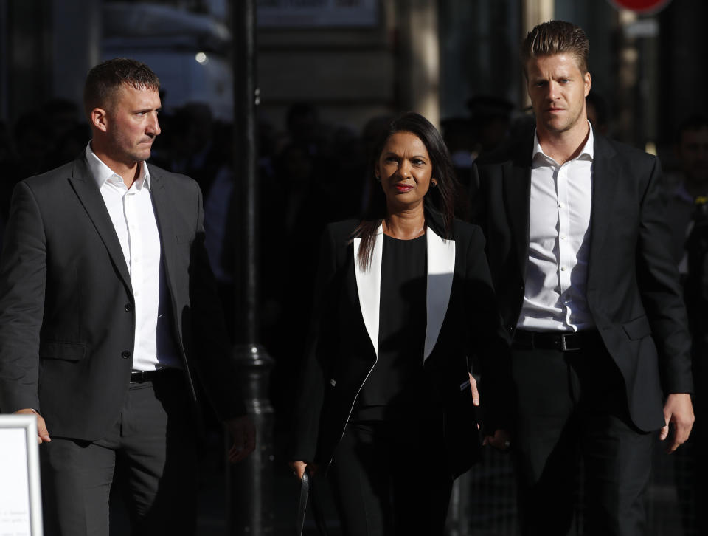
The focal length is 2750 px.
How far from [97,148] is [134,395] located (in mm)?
886

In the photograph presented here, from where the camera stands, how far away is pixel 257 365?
13109 mm

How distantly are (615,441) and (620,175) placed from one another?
38.7 inches

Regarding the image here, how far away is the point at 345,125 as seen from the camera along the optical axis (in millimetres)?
24906

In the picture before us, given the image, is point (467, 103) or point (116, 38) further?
point (116, 38)

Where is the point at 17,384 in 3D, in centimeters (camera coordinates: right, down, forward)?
(-108, 37, 880)

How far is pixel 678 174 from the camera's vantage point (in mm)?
21766

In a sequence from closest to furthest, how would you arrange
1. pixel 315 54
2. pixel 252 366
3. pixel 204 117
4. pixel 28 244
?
pixel 28 244
pixel 252 366
pixel 204 117
pixel 315 54

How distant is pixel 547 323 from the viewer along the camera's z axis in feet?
32.4

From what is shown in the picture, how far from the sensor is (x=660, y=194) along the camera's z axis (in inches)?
406

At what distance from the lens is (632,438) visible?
980cm

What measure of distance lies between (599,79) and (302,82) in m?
31.1

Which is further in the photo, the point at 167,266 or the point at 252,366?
the point at 252,366

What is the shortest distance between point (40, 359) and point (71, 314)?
18 centimetres

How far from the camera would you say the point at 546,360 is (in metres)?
9.83

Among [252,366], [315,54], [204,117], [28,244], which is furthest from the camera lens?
[315,54]

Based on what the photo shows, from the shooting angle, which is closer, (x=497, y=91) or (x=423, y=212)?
(x=423, y=212)

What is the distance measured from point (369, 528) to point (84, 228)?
54.8 inches

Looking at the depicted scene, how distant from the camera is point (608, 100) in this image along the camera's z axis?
6137 centimetres

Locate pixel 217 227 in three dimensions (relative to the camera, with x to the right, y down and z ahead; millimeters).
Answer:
(-905, -267, 18297)

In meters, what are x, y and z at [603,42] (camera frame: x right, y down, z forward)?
(5.58, -5.04, 61.47)

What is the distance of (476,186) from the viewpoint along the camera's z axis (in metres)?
10.4

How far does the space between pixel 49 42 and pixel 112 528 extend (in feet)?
46.0
